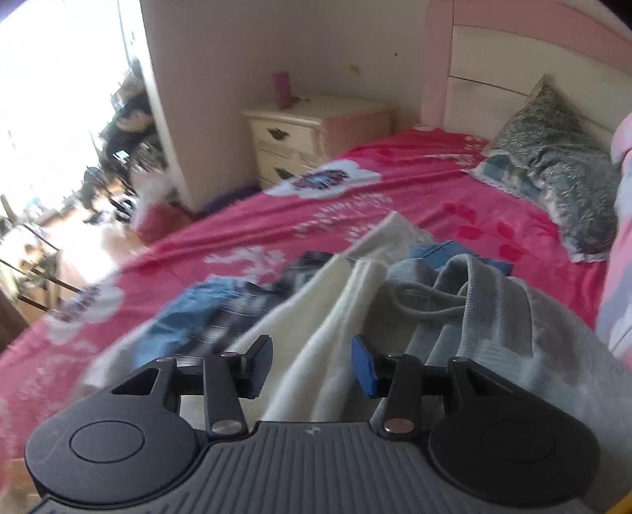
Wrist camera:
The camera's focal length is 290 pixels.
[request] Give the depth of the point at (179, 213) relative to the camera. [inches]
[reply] 60.1
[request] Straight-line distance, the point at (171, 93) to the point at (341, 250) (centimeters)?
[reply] 117.6
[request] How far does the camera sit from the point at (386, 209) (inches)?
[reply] 20.5
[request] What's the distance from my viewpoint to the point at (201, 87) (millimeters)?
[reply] 1079
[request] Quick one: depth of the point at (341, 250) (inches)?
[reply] 17.8
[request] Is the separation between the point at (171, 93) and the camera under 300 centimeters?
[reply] Yep.
